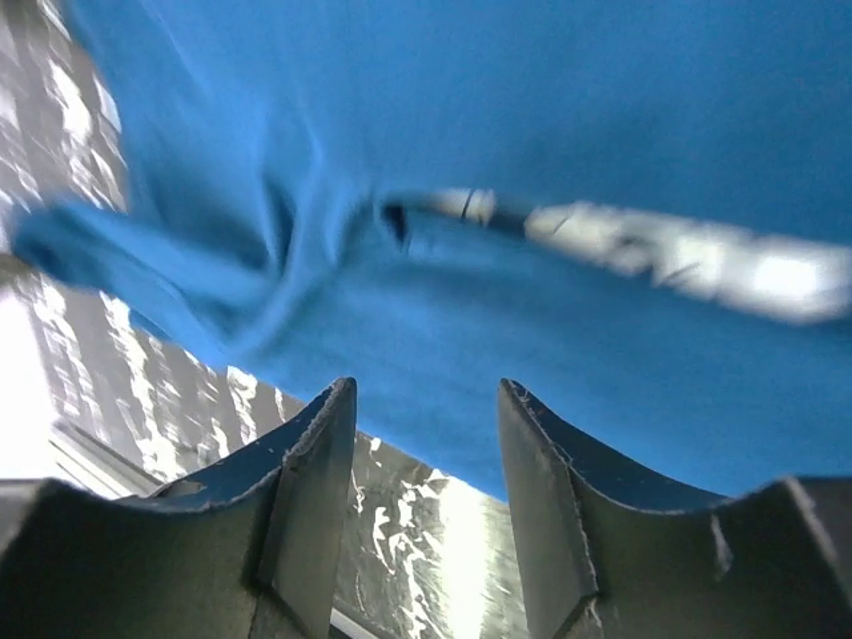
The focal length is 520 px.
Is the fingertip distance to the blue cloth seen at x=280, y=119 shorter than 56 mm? no
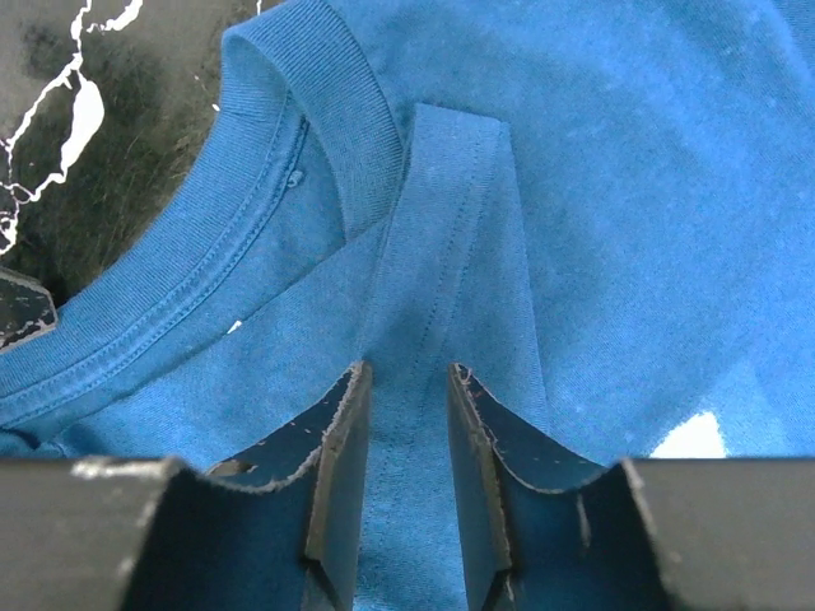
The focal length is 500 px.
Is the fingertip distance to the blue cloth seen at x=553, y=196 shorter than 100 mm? yes
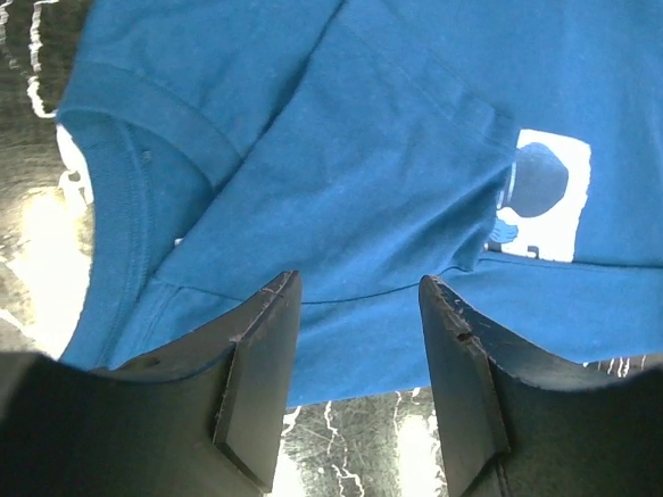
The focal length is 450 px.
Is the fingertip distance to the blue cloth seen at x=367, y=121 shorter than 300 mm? yes
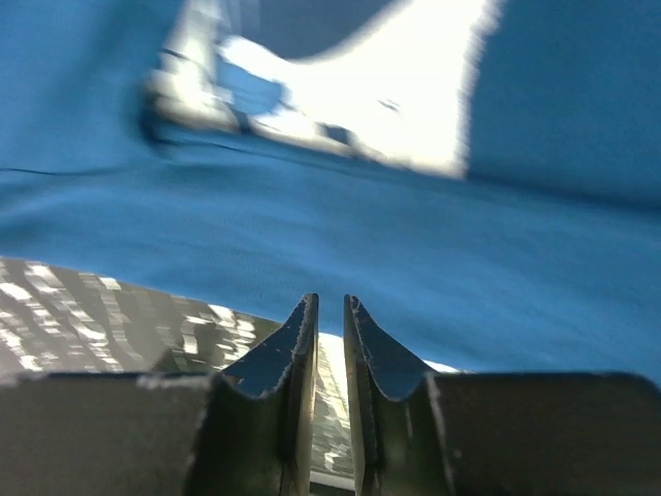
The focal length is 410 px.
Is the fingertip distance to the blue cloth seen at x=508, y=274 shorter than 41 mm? no
